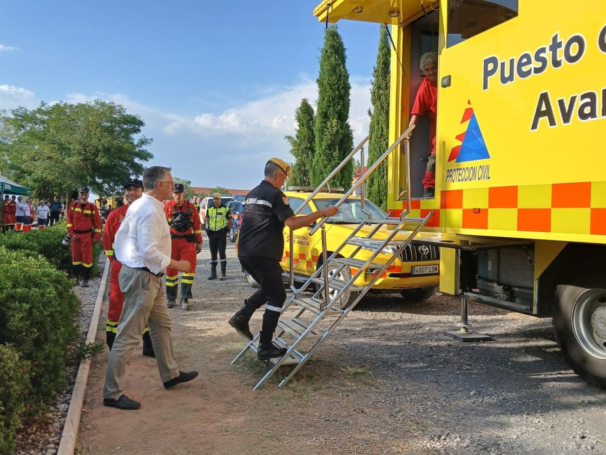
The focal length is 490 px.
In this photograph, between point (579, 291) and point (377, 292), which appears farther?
point (377, 292)

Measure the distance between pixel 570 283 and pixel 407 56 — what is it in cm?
306

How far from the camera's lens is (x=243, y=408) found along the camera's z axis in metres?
3.81

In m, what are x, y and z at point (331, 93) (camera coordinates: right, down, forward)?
(1.25, -5.77, 21.08)

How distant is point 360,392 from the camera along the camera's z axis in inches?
161

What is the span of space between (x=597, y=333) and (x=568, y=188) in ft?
4.55

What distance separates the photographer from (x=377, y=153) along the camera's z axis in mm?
18625

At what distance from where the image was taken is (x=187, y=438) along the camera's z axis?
3.33 meters

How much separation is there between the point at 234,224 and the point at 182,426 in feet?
53.5

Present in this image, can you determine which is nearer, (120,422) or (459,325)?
(120,422)

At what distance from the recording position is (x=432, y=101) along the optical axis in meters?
5.20

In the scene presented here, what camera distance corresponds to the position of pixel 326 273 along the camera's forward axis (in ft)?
14.9

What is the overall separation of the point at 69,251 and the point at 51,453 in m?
7.18

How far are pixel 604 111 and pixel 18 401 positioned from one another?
13.3ft

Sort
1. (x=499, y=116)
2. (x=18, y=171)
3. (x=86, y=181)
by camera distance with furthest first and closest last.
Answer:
(x=18, y=171) > (x=86, y=181) > (x=499, y=116)

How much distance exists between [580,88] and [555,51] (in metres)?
0.36

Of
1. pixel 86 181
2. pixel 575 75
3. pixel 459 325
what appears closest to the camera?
pixel 575 75

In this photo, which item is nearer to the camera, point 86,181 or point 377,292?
point 377,292

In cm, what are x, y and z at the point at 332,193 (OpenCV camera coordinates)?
(55, -63, 915)

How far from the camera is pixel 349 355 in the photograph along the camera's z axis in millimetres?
5125

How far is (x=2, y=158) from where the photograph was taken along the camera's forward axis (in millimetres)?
35562

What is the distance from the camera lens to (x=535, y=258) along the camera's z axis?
4.22 metres

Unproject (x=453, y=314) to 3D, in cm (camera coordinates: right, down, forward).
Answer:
(214, 124, 696)
